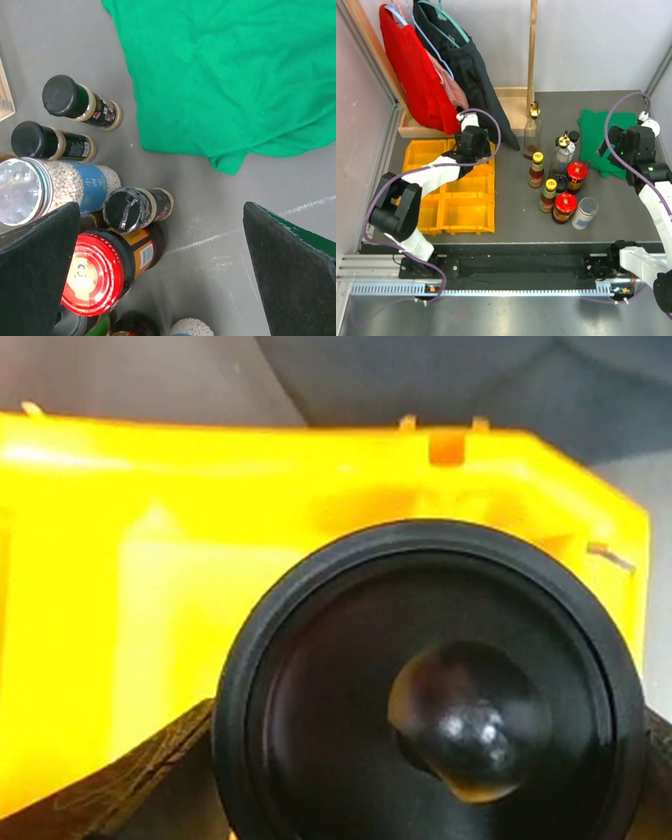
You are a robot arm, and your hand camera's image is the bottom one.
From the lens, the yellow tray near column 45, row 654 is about 23cm away.
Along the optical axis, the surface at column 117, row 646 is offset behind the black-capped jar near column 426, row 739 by 14cm.
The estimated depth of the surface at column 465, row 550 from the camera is 12cm.
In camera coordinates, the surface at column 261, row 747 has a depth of 12cm.
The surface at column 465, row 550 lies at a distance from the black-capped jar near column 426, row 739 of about 3cm.
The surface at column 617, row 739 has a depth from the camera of 11cm.
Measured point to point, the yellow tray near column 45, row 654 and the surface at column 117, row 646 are 2cm apart.
